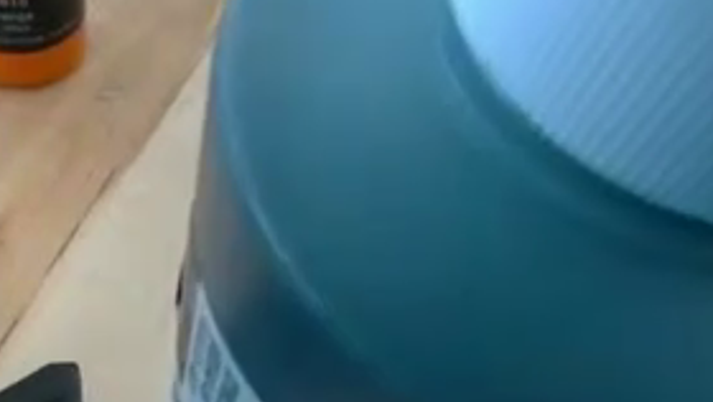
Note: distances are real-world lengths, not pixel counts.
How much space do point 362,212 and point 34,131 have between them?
16.6 cm

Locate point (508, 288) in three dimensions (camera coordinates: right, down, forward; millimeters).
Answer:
(9, 6, 54)

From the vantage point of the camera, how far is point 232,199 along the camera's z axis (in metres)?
0.056

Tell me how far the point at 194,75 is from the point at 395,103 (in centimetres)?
17.2

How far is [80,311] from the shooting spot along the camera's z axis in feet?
0.575

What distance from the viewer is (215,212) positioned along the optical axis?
0.061 meters

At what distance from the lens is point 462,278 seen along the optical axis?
0.054 metres

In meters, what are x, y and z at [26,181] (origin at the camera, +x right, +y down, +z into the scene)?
(-0.079, -0.005, 0.190)

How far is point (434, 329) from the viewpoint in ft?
0.173

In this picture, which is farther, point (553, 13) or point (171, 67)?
point (171, 67)

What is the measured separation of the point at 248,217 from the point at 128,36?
0.601 feet

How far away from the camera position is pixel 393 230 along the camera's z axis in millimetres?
54

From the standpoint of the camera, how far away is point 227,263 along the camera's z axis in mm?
60

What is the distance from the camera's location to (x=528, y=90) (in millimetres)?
54

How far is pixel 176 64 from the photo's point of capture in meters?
0.221

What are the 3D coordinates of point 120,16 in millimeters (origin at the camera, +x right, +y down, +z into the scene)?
(-66, -51, 226)

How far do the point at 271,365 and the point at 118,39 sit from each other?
0.594 ft

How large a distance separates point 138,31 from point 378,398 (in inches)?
7.53

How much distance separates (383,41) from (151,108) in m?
0.162

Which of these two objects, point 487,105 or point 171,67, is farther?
point 171,67
